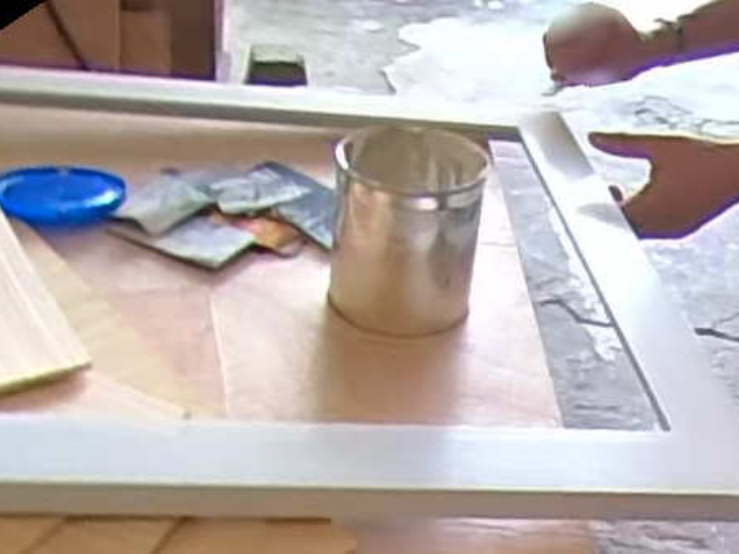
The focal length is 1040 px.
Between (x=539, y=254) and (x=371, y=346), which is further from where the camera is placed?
(x=539, y=254)

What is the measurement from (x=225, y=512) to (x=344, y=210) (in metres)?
0.314

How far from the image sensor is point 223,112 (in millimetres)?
957

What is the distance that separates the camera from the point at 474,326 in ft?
2.371

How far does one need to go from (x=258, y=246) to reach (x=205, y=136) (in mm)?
204

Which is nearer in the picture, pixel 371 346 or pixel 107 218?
pixel 371 346

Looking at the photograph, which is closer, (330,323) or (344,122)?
(330,323)

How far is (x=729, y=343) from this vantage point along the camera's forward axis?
7.299ft

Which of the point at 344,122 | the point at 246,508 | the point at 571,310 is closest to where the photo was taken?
the point at 246,508

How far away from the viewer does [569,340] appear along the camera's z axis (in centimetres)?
224.9

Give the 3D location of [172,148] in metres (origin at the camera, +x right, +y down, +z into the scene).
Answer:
(-0.181, -0.118, 0.968)

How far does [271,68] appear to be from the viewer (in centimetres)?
283.9

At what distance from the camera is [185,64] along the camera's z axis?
2.223 metres

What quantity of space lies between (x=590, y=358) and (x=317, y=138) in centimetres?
135.6

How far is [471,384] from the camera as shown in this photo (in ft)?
2.191

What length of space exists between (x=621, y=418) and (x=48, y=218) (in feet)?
4.814

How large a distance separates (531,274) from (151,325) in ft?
6.286

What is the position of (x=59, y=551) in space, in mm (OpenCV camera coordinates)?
(-147, 130, 503)

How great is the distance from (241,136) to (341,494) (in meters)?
0.505

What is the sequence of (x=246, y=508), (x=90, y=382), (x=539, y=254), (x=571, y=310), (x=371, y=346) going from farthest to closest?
(x=539, y=254)
(x=571, y=310)
(x=371, y=346)
(x=90, y=382)
(x=246, y=508)

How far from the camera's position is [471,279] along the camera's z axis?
764 millimetres

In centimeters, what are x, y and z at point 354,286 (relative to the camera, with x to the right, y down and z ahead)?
(-1.0, 0.6, 74.5)

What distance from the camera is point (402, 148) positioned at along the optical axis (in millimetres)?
737
